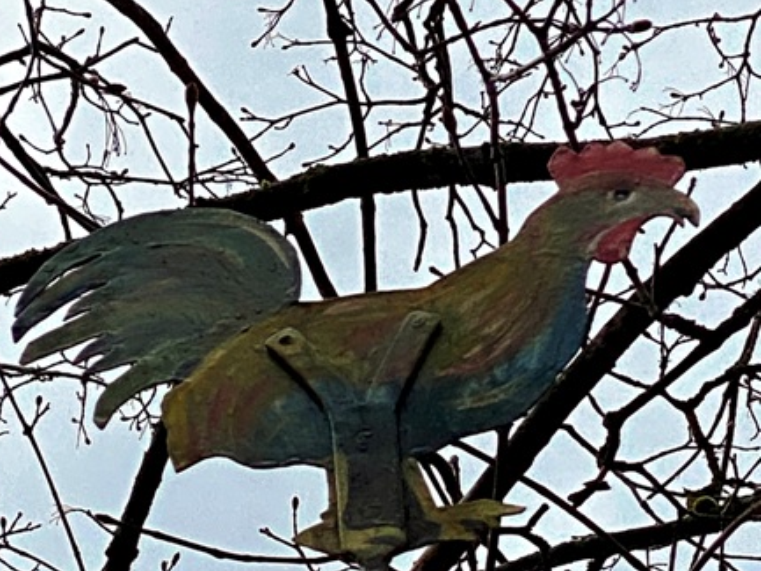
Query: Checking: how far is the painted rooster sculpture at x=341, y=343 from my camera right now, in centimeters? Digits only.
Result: 205.7
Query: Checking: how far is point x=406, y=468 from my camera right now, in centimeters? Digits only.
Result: 200.8
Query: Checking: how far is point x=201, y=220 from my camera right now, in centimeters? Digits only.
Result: 216.0
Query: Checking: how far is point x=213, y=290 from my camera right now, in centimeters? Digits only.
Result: 212.2
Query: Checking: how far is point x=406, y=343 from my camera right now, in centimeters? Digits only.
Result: 204.3
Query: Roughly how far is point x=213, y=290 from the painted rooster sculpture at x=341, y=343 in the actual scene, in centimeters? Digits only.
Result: 13.7
